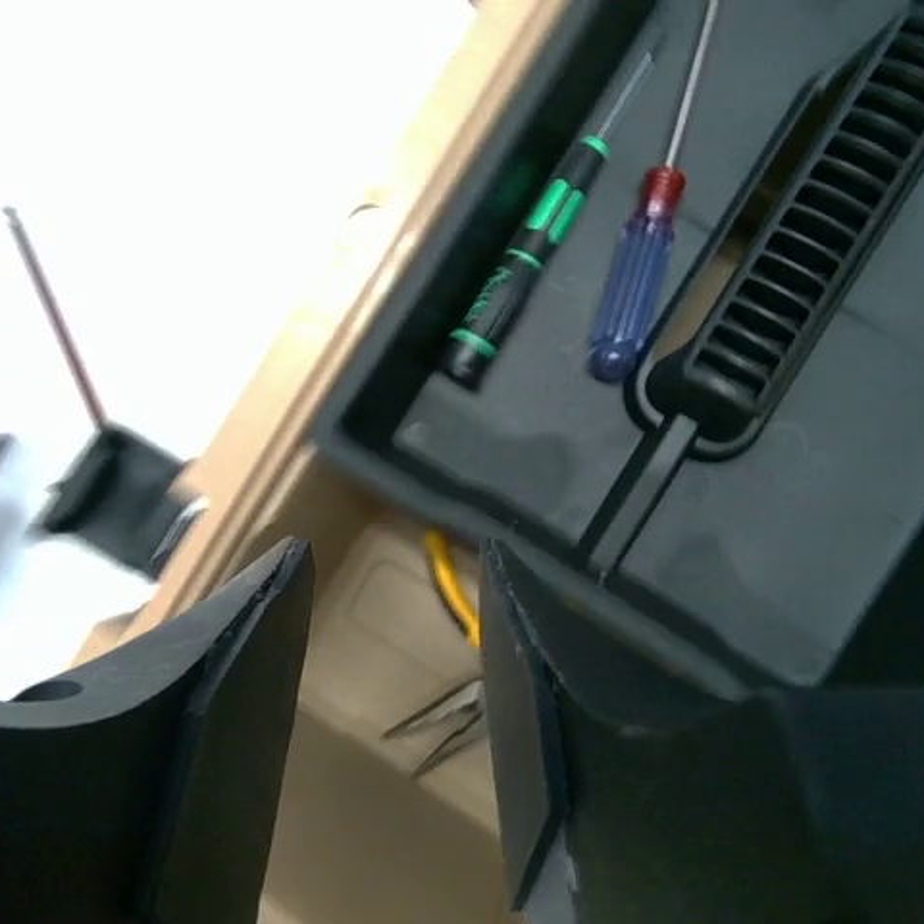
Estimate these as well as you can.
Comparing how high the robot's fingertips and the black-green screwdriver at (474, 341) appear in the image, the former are lower.
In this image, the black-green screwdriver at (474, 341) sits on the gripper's right.
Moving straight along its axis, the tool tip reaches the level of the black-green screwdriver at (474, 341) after 12.0 cm.
